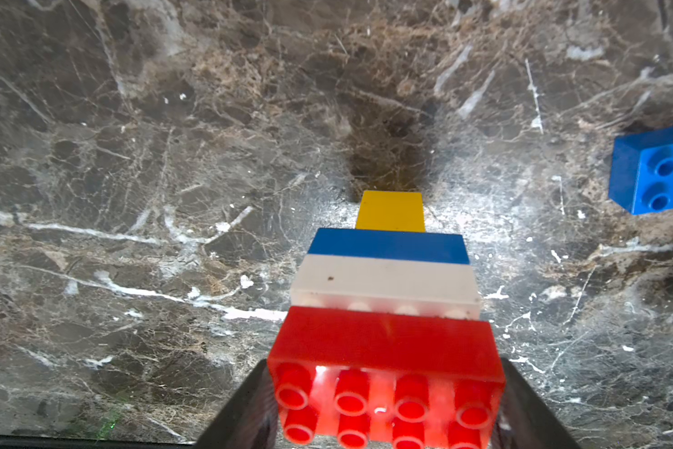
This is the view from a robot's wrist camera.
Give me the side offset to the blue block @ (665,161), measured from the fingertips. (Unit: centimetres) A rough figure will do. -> 12 to the right
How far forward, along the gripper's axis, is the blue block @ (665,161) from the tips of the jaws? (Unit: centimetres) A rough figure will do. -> 7
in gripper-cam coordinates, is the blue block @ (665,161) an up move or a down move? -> up
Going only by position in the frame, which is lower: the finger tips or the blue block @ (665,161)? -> the finger tips
